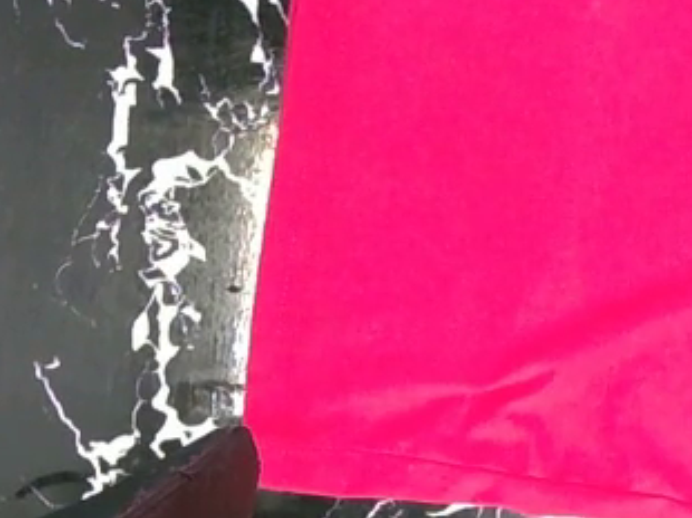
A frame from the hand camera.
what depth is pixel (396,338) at 0.359 m or so.
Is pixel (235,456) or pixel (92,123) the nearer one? Pixel (235,456), I think.
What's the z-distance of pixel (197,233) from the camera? It's 0.368 m away.
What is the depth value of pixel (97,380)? Looks like 0.383 m.
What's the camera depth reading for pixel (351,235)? Close to 0.356 m.
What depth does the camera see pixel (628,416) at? Approximately 0.351 m.
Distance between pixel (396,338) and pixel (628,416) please Looks like 0.103 m.
